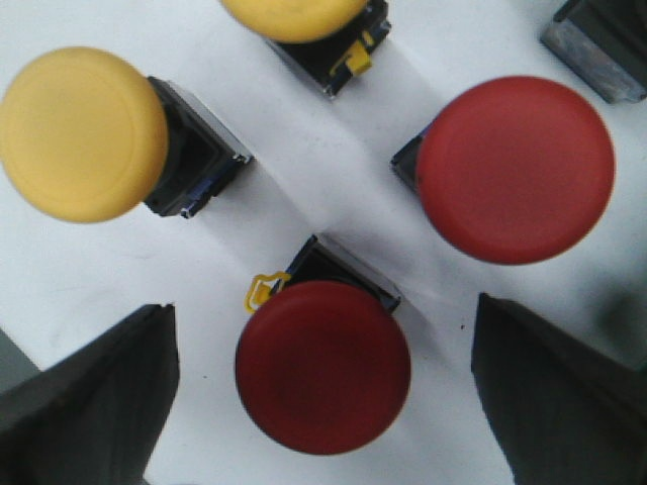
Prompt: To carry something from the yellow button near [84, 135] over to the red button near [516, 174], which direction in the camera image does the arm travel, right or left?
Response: right

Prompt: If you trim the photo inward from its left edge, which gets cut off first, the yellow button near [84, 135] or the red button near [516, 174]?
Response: the yellow button

